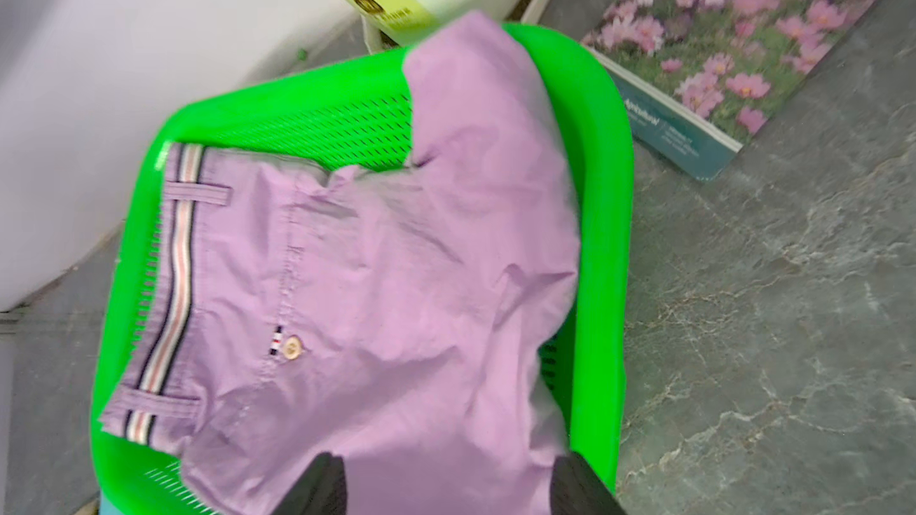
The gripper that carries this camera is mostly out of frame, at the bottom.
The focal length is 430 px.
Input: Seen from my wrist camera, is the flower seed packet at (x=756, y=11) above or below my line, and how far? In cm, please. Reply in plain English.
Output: It's 8.7 cm up.
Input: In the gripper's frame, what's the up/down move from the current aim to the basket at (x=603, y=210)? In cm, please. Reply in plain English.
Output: Target offset 2.7 cm up.
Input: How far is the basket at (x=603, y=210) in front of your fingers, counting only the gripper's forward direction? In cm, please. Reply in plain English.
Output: Estimated 8.1 cm.
